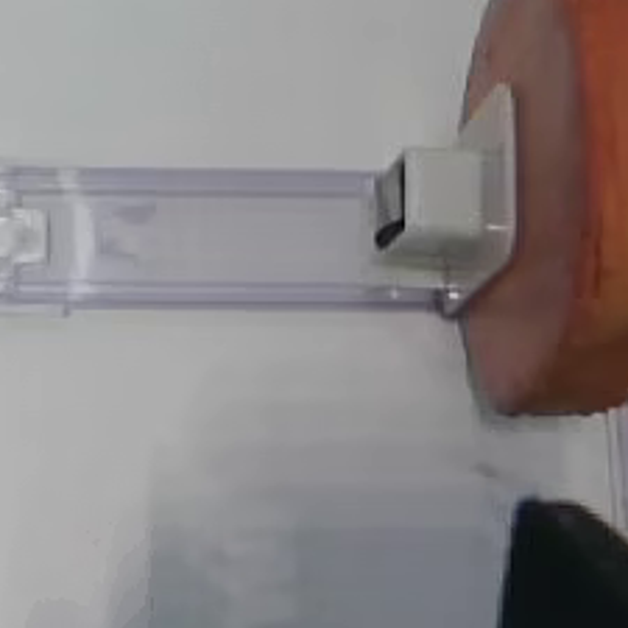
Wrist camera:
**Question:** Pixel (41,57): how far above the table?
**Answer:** 0.000 m

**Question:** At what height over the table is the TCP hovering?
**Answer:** 0.195 m

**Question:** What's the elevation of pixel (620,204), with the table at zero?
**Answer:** 0.097 m

